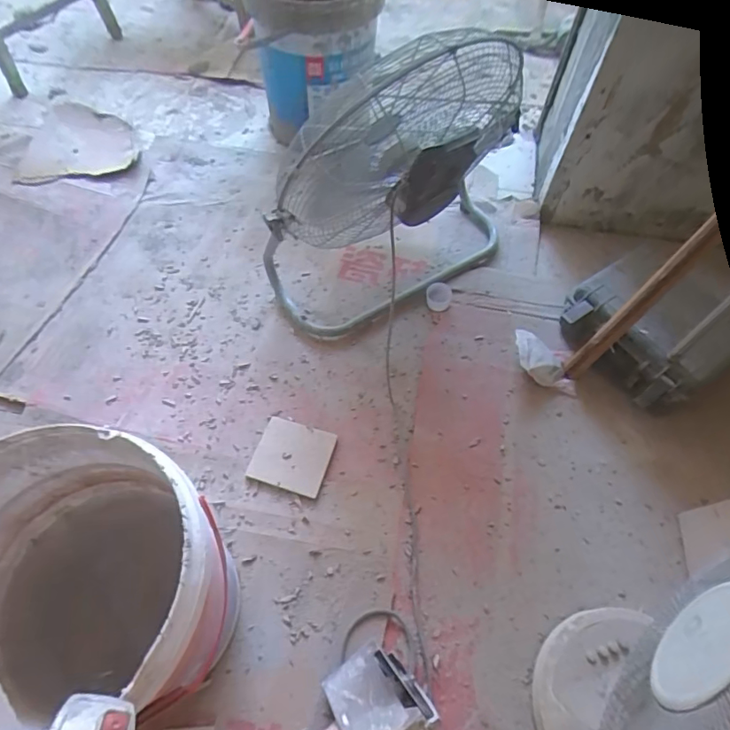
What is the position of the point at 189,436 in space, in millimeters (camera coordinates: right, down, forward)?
(-317, 129, 923)

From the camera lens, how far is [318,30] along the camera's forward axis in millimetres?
1141

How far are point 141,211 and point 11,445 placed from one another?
0.77m

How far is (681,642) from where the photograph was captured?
0.47m

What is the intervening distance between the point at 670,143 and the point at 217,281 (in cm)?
95.3

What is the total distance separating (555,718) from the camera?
2.262 ft

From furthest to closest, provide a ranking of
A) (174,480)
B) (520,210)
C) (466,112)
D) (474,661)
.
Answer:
(520,210), (466,112), (474,661), (174,480)

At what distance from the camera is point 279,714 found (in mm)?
724

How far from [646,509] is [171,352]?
3.010ft

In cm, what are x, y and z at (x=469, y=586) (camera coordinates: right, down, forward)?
(16.6, 35.3, 81.4)

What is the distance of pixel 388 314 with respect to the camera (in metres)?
1.08

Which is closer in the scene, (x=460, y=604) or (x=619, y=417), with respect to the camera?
(x=460, y=604)

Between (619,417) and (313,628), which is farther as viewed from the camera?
(619,417)

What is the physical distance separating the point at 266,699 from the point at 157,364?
1.996 ft

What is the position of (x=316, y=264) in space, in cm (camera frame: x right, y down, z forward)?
(-10.9, -22.7, 115.5)

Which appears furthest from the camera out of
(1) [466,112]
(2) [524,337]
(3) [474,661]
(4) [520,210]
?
(4) [520,210]

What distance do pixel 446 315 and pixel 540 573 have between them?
526 mm

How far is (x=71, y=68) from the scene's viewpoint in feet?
4.24

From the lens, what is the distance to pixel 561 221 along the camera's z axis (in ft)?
4.00

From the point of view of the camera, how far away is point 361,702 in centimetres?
66.7

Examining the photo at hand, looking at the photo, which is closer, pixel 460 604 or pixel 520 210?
pixel 460 604

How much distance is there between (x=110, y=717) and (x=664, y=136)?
119.5cm

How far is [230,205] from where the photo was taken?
125.2cm
